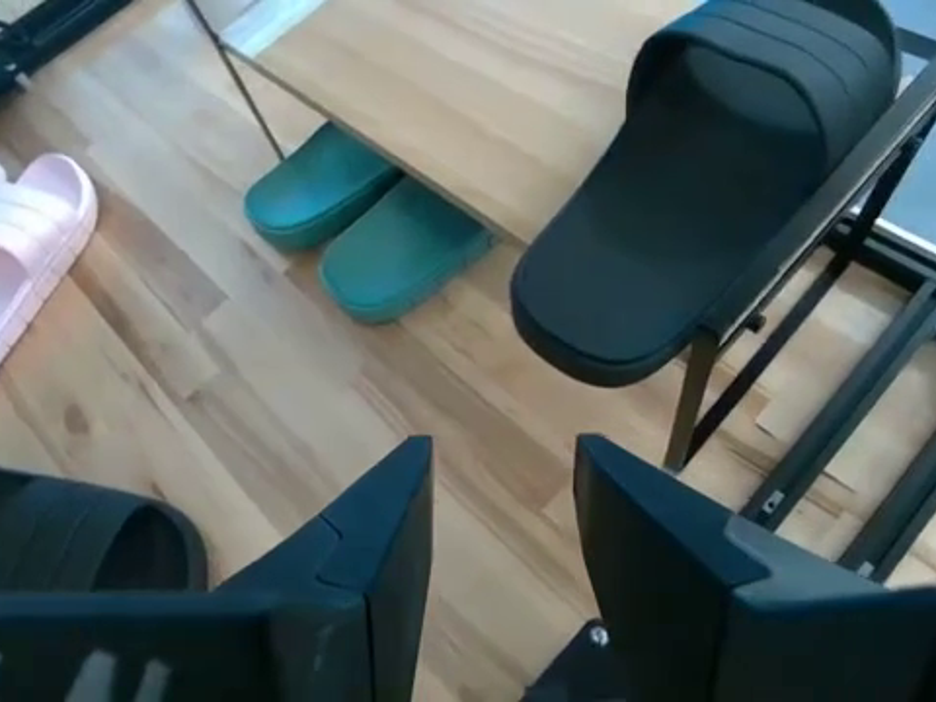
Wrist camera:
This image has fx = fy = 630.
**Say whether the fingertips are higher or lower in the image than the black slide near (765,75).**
Lower.

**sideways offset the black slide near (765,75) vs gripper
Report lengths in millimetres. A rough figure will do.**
130 millimeters to the right.

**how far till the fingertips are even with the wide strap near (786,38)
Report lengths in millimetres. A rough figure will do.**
202 millimeters.

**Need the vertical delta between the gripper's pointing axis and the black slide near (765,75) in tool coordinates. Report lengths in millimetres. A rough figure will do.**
74 millimeters up.

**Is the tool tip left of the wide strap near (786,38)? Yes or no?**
Yes.

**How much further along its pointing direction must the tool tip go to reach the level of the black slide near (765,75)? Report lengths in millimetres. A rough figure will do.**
209 millimeters.

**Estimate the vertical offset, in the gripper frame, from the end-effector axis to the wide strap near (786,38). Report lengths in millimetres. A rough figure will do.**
88 millimeters up.

